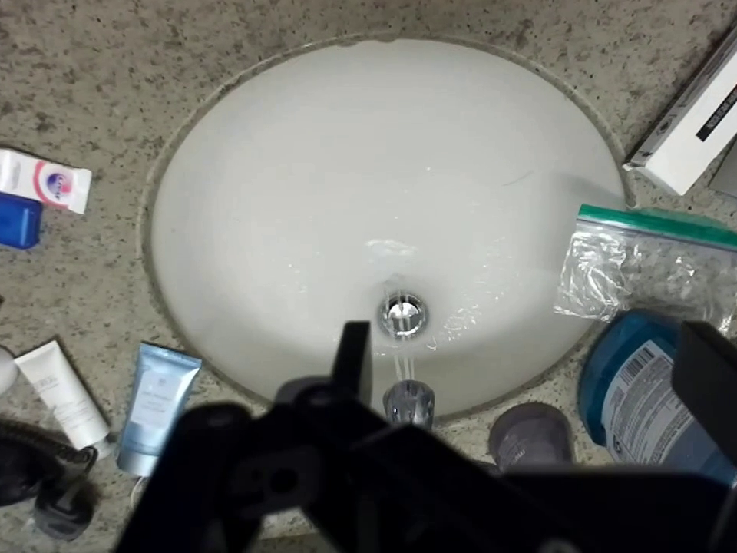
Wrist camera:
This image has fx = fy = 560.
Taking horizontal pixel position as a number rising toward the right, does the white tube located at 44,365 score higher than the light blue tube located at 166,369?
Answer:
no
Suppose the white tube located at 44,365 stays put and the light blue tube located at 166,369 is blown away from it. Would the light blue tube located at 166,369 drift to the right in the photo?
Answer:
yes
